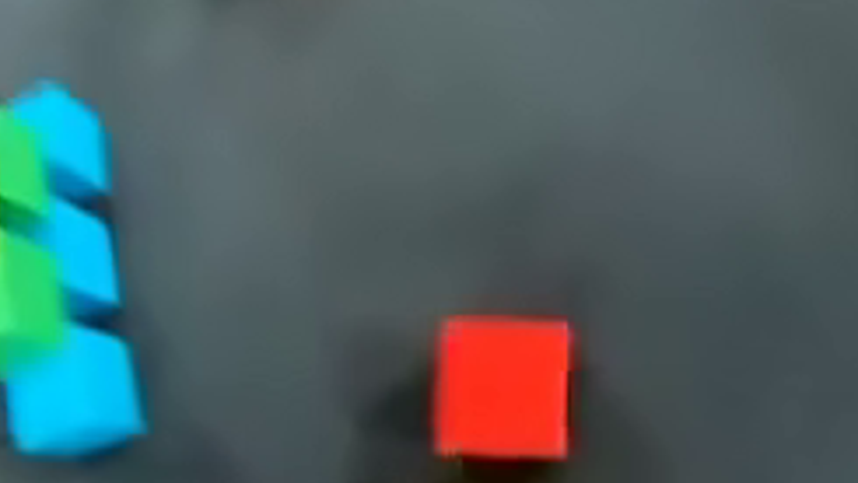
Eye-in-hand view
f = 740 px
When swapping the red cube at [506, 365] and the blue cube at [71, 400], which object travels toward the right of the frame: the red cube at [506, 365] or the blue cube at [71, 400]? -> the blue cube
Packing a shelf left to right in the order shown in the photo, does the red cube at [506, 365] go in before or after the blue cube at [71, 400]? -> after
